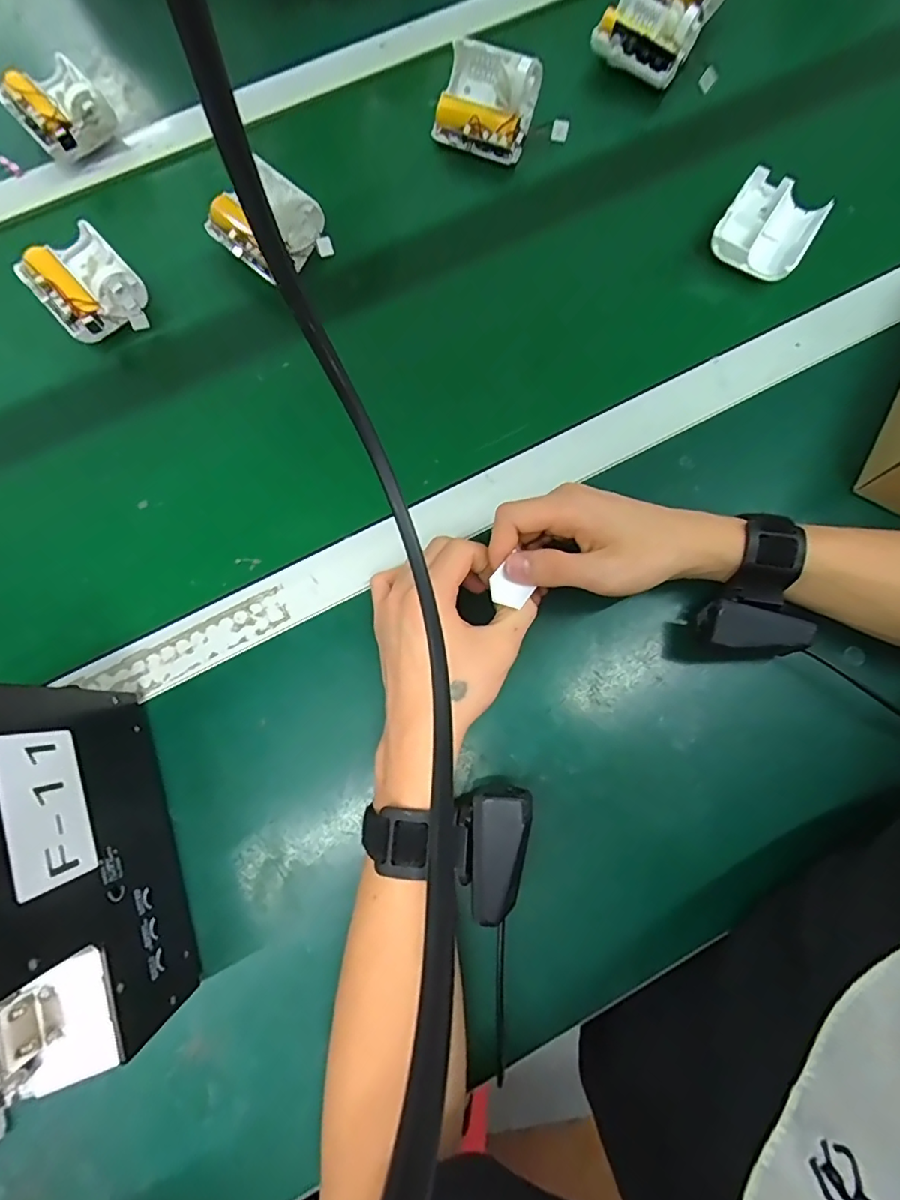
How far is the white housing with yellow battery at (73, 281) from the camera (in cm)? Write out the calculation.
Endpoints: (13, 266), (149, 326)
Real size ≈ 12.0 cm
Size in pixels = √((149 - 13)² + (326 - 266)²) = 149 px
Focal length ≈ 530 px
Depth = focal length × real size / size in pixels = 530 × 12.0 / 149 = 42.7 cm
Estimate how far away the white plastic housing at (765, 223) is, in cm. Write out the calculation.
Endpoints: (793, 179), (739, 271)
Real size ≈ 8.9 cm
Size in pixels = √((793 - 739)² + (271 - 179)²) = 107 px
Depth = focal length × real size / size in pixels = 530 × 8.9 / 107 = 44.1 cm
